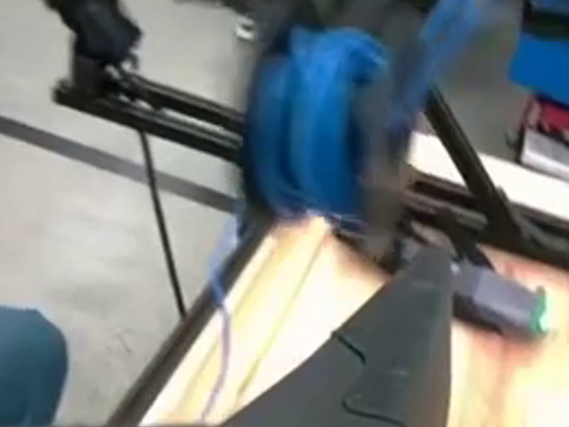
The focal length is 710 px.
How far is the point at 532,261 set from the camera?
708 mm

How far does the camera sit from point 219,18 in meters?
2.819

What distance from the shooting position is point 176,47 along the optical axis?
257.8 centimetres

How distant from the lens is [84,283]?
66.15 inches

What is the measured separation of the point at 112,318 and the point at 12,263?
26.9 cm

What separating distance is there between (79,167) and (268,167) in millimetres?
1879

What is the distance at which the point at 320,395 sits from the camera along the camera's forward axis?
0.212 feet

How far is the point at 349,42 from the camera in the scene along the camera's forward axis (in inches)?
7.45

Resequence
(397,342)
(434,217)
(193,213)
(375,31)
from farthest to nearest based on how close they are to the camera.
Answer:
1. (193,213)
2. (434,217)
3. (375,31)
4. (397,342)

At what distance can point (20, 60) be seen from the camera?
7.783 ft

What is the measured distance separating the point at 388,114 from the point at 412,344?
12.3cm

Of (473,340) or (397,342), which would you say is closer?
(397,342)

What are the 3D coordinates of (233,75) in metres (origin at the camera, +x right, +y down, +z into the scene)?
(-0.161, -0.470, 2.478)

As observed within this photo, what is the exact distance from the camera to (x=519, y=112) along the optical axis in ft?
8.415

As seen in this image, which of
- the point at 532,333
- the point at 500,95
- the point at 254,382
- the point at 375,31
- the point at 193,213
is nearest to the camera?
the point at 375,31

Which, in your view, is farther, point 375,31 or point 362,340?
point 375,31

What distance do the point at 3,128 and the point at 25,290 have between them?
622mm

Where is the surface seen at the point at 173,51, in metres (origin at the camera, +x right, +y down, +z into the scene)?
(-0.363, -0.559, 2.545)

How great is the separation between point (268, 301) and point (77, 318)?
1.063 m

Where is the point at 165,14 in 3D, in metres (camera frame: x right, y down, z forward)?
(-0.429, -0.750, 2.772)

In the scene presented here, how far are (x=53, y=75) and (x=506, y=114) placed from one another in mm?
1518

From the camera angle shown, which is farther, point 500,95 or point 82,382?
point 500,95

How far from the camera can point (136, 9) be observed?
2761 millimetres
